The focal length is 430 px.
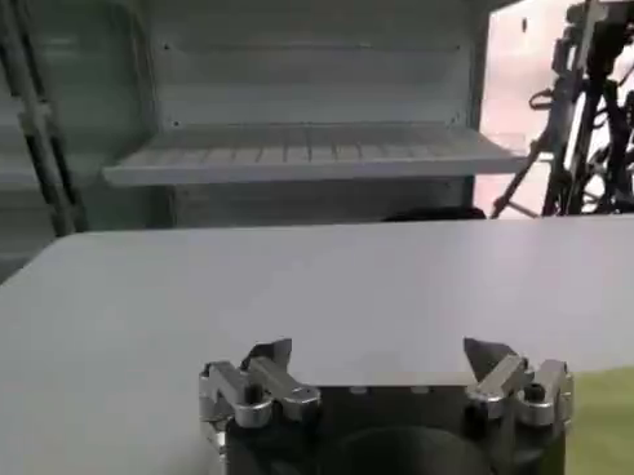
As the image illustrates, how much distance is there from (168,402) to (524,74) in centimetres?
132.7

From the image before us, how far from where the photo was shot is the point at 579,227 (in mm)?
438

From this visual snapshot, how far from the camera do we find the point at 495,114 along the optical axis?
125.4 cm

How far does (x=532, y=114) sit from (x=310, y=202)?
0.72 metres

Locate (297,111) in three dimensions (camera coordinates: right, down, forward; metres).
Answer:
(-0.051, -0.352, 1.206)

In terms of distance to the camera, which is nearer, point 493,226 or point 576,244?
point 576,244

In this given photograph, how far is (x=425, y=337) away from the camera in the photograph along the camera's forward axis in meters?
0.28

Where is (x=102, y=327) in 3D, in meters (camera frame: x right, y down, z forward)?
(-0.149, 0.063, 0.310)

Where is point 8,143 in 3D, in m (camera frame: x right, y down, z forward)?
(-0.730, -0.223, 1.080)

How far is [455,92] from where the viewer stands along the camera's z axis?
120.0 cm

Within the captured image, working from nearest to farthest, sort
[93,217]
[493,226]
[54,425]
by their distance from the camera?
[54,425]
[493,226]
[93,217]

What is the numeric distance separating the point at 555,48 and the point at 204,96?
3.225ft

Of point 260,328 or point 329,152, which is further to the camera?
point 329,152

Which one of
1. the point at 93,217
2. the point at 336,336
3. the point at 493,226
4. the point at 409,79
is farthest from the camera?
the point at 409,79

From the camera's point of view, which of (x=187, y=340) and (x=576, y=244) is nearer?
(x=187, y=340)

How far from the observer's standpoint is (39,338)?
30.1 centimetres

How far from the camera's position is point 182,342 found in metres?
0.29

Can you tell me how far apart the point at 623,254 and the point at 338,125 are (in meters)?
0.92

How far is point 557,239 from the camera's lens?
413 mm

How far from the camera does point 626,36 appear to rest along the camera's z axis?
3.032ft

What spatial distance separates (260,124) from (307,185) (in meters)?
0.21

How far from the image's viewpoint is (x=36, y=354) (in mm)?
287

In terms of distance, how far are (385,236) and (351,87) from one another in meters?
0.86
